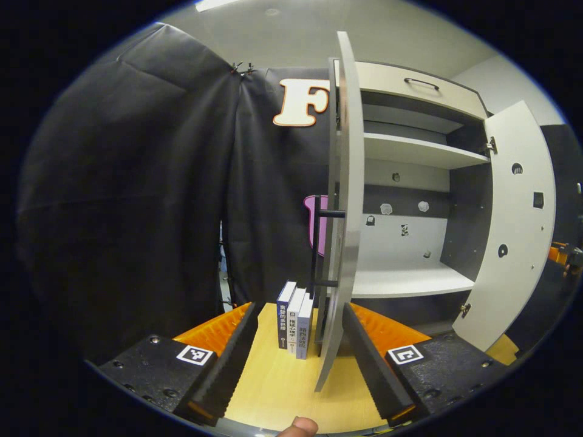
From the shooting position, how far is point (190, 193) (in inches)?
21.74

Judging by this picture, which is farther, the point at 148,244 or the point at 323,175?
the point at 323,175

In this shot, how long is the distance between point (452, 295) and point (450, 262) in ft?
0.487

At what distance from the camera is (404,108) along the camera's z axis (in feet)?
1.429

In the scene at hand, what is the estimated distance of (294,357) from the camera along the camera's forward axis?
0.529m

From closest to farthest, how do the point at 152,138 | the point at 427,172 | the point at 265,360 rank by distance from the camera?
the point at 152,138
the point at 265,360
the point at 427,172

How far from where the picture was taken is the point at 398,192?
24.89 inches

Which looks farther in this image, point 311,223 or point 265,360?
point 311,223

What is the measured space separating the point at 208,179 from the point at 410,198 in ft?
2.425

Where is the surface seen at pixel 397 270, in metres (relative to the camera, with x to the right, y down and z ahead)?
(0.360, 0.201, 0.569)

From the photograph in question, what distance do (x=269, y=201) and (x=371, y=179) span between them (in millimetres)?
421

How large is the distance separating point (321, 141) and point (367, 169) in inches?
9.37

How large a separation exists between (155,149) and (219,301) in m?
0.781

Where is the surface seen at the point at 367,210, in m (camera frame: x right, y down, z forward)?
(0.271, -0.034, 0.653)

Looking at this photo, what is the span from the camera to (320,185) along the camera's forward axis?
0.775m

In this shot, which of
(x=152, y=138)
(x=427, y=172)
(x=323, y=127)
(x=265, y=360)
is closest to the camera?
(x=152, y=138)

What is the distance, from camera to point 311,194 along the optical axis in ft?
2.588

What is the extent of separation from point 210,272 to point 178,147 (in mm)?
523

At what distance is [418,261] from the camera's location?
635 mm

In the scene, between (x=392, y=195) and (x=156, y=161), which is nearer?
(x=156, y=161)

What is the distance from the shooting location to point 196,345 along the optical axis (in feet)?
0.245

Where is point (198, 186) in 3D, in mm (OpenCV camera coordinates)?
(-311, -121, 587)

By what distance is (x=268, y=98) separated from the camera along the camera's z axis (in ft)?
2.386
